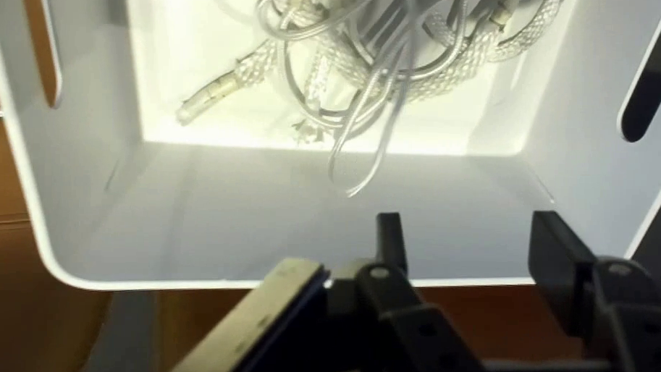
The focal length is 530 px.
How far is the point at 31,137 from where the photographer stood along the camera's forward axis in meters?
0.265

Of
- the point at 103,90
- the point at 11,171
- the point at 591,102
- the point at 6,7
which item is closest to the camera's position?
the point at 6,7

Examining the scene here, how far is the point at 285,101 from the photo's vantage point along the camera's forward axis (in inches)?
17.19

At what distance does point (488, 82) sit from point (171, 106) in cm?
25.8

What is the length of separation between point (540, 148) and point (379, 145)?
0.142 metres

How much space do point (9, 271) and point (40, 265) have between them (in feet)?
0.077

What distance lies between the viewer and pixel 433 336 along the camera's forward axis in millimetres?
93

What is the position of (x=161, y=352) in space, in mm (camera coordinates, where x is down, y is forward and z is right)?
(120, 395, -121)

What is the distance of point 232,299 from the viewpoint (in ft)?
1.403

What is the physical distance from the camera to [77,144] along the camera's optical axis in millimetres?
314

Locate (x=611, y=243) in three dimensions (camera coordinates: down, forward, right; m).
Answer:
(0.042, 0.370, 0.205)

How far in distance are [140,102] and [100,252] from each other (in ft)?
0.431

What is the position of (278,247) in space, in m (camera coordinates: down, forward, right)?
(0.042, 0.366, -0.035)

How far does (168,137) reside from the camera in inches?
17.43

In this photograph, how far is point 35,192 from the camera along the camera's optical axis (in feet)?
0.907

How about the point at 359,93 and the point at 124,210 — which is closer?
the point at 124,210

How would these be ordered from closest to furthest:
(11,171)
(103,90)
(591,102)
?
(103,90) < (591,102) < (11,171)

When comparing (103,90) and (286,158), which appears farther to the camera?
(286,158)

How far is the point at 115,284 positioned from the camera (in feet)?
1.044

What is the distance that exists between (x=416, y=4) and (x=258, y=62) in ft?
0.422

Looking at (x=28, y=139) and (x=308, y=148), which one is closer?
(x=28, y=139)

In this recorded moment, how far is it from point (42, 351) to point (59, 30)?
0.702 feet

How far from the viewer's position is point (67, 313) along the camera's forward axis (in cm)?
39.1
